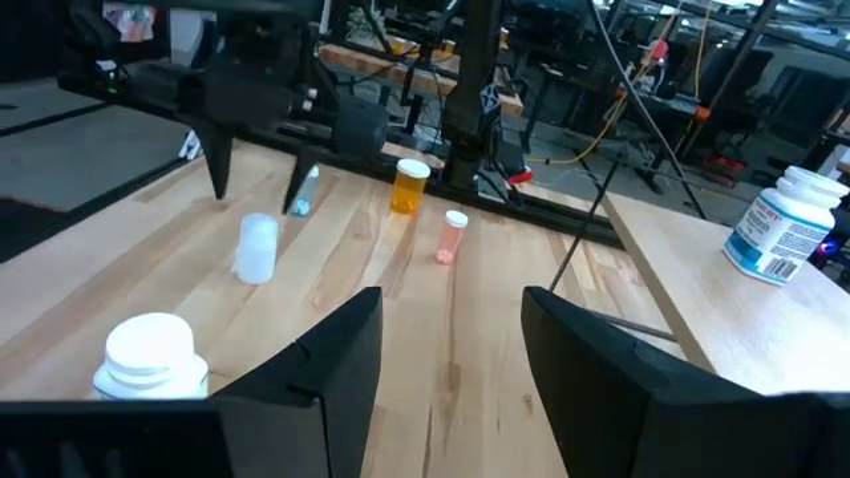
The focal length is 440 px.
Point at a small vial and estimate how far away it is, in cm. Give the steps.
Location: (456, 218)
Edges: (445, 263), (458, 212)
Apparent size = √((458 − 445)² + (263 − 212)²) = 53 px
Real size ≈ 6.5 cm
Distance from the camera = focal length × real size ÷ apparent size = 440 × 6.5 ÷ 53 = 54.0 cm
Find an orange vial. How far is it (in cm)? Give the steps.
Location: (412, 170)
Edges: (405, 212), (415, 160)
Apparent size = √((415 − 405)² + (212 − 160)²) = 53 px
Real size ≈ 7.4 cm
Distance from the camera = focal length × real size ÷ apparent size = 440 × 7.4 ÷ 53 = 61.4 cm
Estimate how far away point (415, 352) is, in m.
0.385
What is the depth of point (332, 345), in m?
0.073
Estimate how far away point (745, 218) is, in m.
0.349
